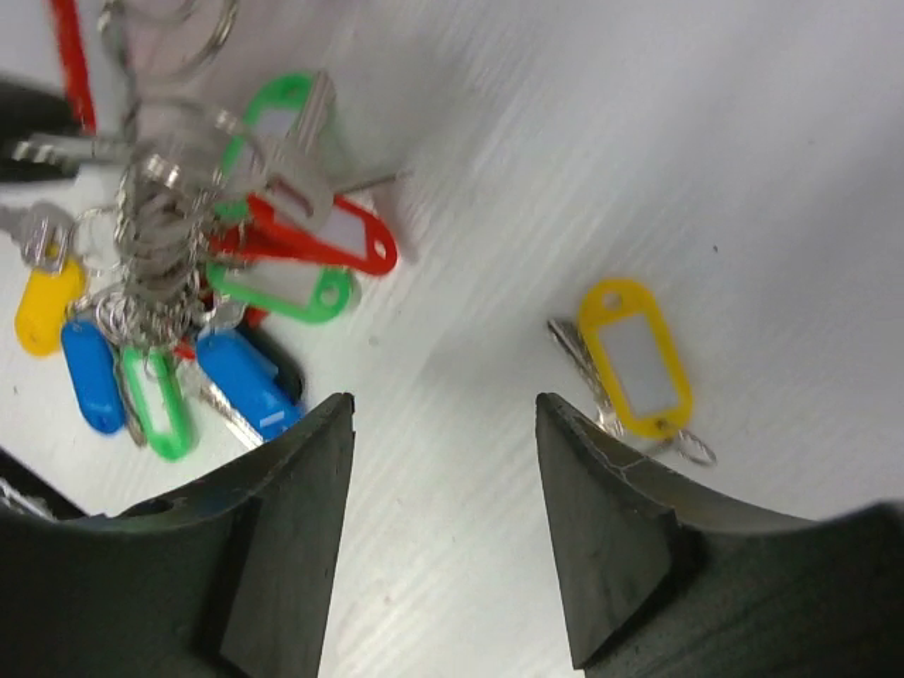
Would the NumPy slice img[:, :img.shape[1] // 2] include the yellow tag near (x=48, y=295)? yes
Gripper shoves the yellow tag near (x=48, y=295) sideways, camera view: which way does it go, right or left? left
Were the yellow-tagged key near (x=623, y=328) dragged directly toward the gripper, would it drift right or left in this view? left
If an object at the centre and the yellow-tagged key near (x=623, y=328) were listed from left to right, would the yellow-tagged key near (x=623, y=328) be listed after or before the centre object? after
